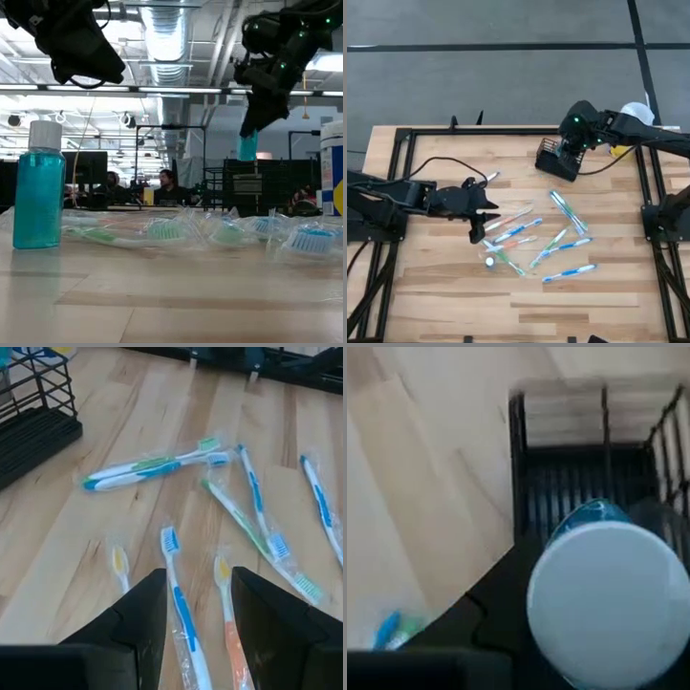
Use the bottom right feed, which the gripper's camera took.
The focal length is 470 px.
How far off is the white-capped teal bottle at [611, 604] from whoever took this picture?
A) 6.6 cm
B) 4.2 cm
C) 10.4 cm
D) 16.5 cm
A
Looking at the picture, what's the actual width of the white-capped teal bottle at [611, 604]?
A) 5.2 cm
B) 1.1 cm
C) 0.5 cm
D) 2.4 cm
D
